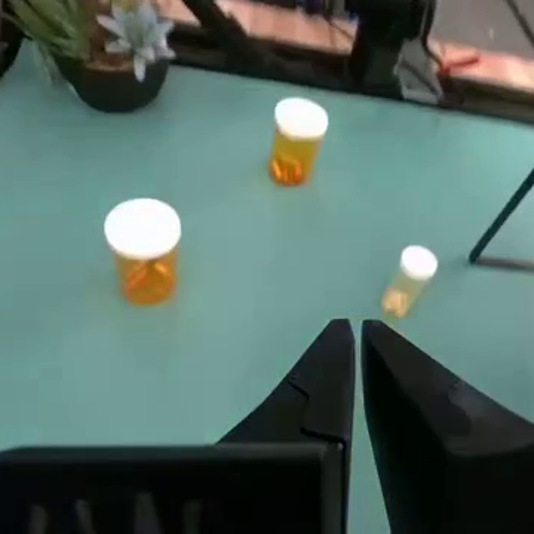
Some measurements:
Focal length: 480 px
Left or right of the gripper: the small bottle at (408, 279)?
I'd say right.
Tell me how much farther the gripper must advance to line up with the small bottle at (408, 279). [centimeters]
I'd say 22.7 cm.
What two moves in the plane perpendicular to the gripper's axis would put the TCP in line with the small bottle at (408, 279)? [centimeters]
Move the gripper 5.3 cm to the right and 7.6 cm down.
